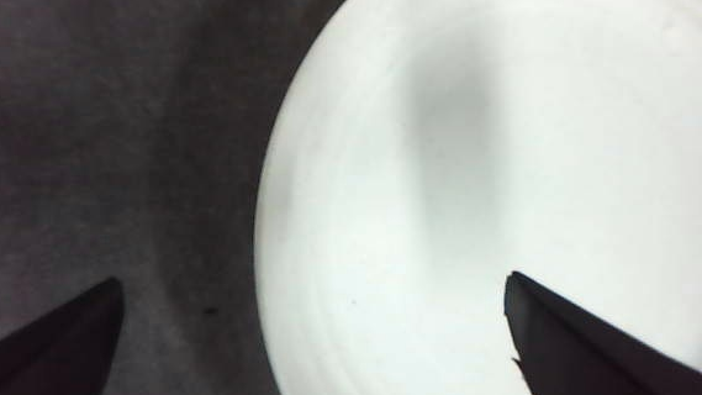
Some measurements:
How far sideways must you move the gripper to be aligned with the white plate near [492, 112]? Answer in centimetres.
5.7 right
Looking at this wrist-camera photo, should the end effector go up or down to be pointed right at the white plate?
up
Depth estimate for the white plate, please. Answer in centimetres. Number only.
18.6
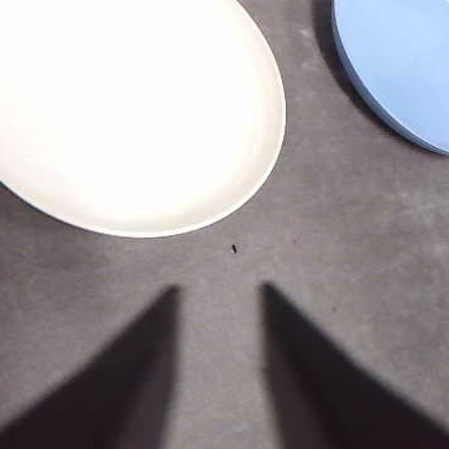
How far sideways must you move the gripper to be aligned with the blue plate near [431, 52]? Answer in centimetres.
17.8 right
Depth estimate for the blue plate near [431, 52], please. Answer in centimetres. Number only.
48.4
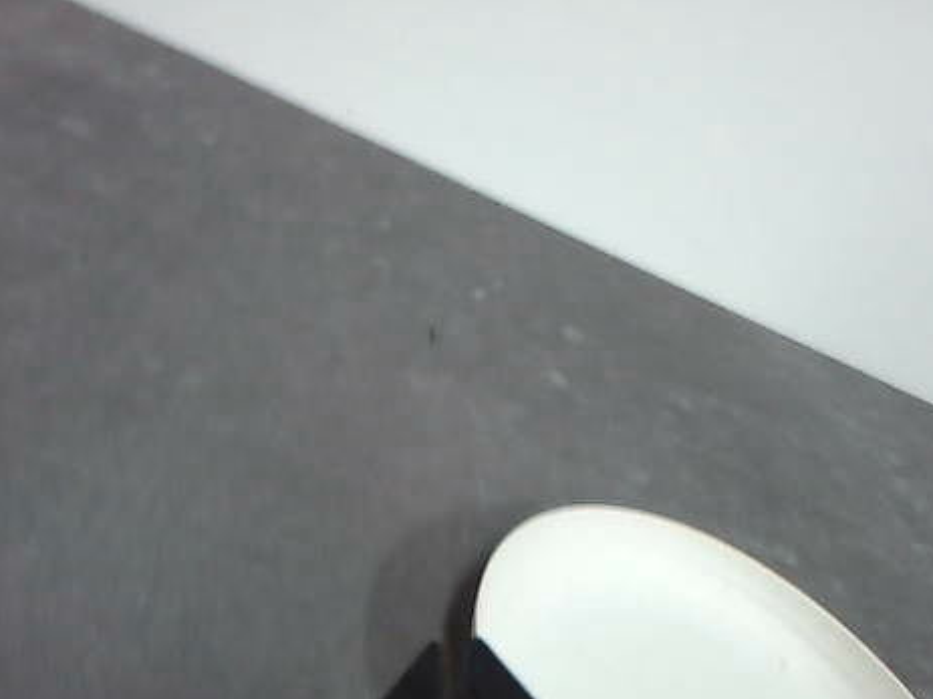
How far sideways must you move the gripper to be aligned with the white plate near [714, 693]? Answer in centimetres.
9.5 right
Depth estimate for the white plate, please. Answer in centimetres. Number only.
34.4
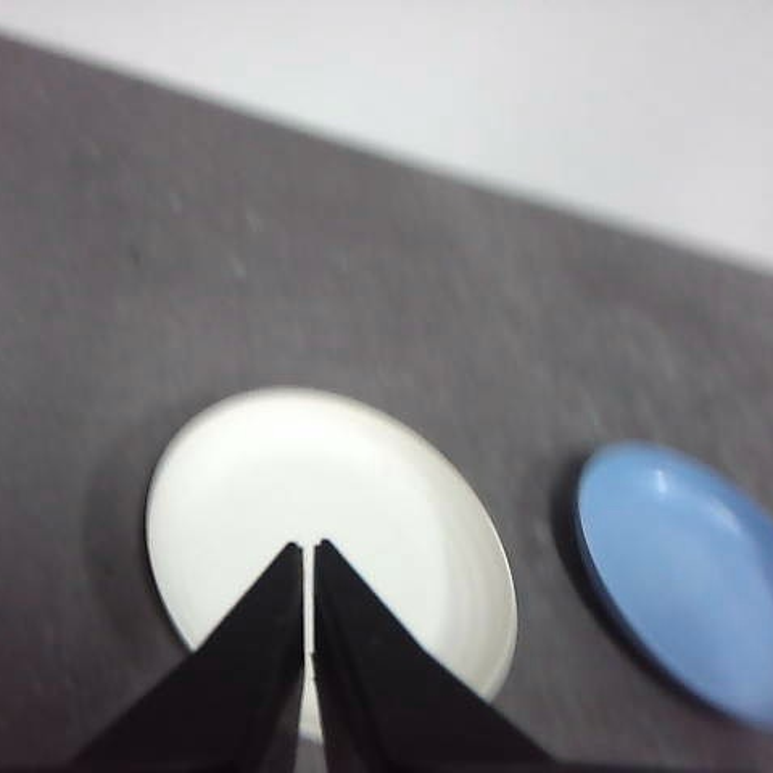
How far sideways must you move the gripper to be aligned with the white plate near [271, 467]? Answer in centimetres.
2.3 left
Depth estimate for the white plate, please. Answer in centimetres. Number only.
42.1
